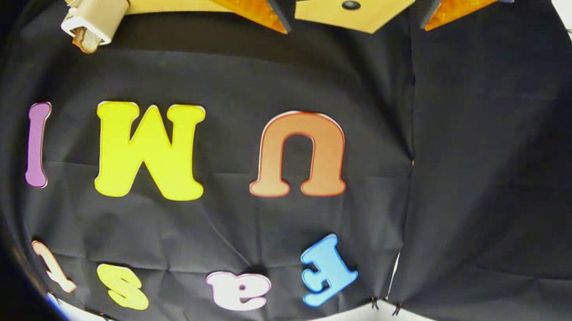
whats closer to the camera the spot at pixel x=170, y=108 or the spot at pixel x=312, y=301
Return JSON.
{"answer": "spot at pixel x=170, y=108"}
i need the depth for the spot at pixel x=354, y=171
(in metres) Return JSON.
{"answer_m": 0.777}
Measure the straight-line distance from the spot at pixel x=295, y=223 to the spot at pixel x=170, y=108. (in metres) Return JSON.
{"answer_m": 0.511}
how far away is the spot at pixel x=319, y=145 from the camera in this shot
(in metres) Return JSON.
{"answer_m": 0.727}
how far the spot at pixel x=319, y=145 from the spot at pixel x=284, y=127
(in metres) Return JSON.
{"answer_m": 0.124}
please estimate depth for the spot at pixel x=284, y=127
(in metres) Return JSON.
{"answer_m": 0.687}
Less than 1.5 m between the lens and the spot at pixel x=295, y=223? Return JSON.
{"answer": true}
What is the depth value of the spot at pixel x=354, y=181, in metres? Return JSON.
{"answer_m": 0.785}
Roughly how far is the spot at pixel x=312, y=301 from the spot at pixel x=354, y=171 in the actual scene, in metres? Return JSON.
{"answer_m": 0.598}
